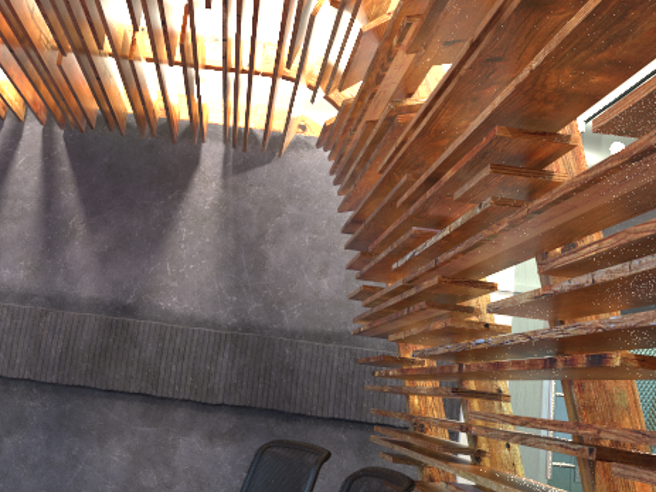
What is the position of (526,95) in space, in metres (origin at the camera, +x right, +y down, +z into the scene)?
(0.47, -0.35, 2.95)

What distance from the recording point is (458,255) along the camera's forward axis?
13.0 ft

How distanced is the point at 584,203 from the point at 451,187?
1226 millimetres

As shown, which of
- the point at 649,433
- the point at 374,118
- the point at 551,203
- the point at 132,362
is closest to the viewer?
the point at 649,433

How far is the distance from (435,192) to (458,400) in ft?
15.2

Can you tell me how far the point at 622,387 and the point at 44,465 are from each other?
545 cm

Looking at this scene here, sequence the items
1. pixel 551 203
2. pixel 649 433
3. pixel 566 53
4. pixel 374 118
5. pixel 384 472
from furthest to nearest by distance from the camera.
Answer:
1. pixel 374 118
2. pixel 384 472
3. pixel 551 203
4. pixel 566 53
5. pixel 649 433

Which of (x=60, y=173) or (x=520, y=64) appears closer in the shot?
(x=520, y=64)

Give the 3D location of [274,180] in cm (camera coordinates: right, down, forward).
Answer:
(-36, -44, 858)

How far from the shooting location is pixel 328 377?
846 cm

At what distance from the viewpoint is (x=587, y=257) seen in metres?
2.55

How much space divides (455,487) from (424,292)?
66 cm

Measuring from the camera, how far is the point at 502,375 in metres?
3.87

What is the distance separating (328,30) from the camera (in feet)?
25.2

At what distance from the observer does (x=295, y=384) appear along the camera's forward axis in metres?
8.44

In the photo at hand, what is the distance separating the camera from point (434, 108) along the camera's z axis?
12.9ft

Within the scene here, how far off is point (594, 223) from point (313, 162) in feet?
18.7

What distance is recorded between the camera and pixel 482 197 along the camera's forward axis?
371 cm

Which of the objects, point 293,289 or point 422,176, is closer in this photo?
point 422,176

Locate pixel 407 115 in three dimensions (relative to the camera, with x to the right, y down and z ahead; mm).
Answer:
(297, -477, 4650)

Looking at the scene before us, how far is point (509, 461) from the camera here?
521 centimetres

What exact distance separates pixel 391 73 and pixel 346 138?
1442mm

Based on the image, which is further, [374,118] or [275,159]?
[275,159]
